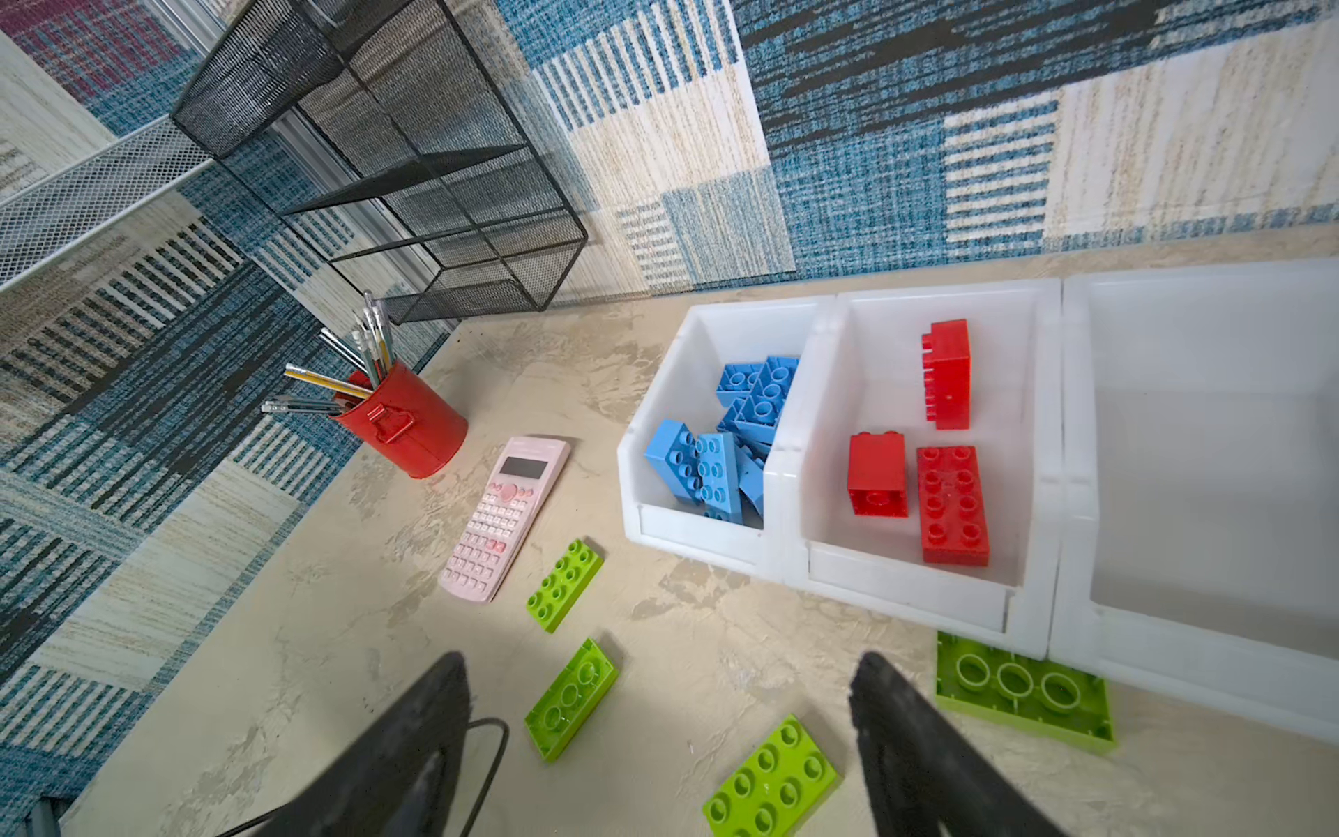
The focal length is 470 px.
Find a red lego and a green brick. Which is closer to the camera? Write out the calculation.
Red lego: at (955, 542), depth ≈ 25.6 cm
Green brick: at (1034, 695), depth ≈ 21.1 cm
Compare the depths: 21.1 < 25.6
Answer: green brick
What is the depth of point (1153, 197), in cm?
34.4
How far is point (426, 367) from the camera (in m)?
0.772
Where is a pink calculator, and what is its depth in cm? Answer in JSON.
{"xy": [532, 460], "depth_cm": 46.9}
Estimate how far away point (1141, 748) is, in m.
0.199
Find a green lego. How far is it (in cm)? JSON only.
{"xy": [569, 702], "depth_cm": 31.2}
